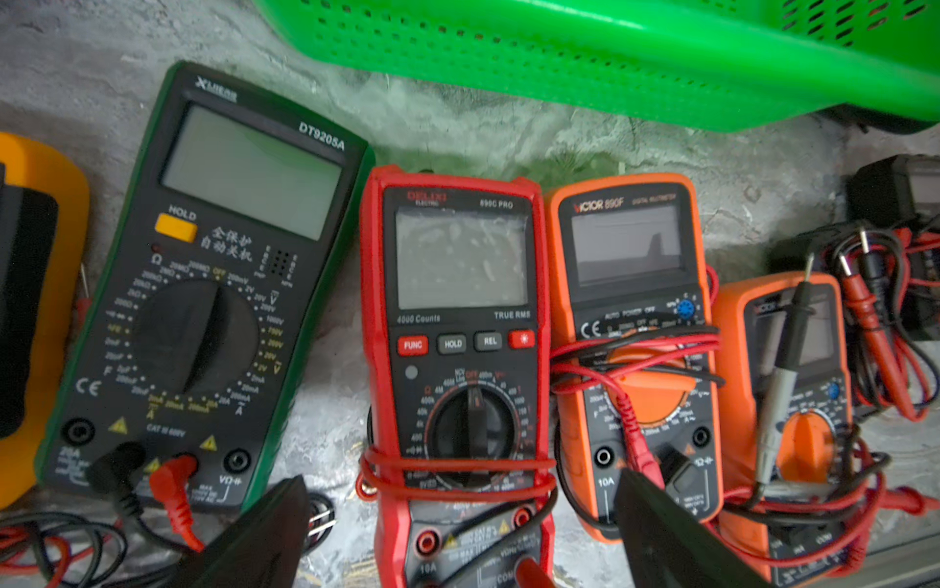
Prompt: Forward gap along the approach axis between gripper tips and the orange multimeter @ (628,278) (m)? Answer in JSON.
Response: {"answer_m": 0.08}

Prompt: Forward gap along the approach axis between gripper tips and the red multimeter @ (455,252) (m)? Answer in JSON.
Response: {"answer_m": 0.06}

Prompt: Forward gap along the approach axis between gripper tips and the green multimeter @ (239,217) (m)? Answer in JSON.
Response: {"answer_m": 0.07}

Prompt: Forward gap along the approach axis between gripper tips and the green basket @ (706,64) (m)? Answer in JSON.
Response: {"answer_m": 0.07}

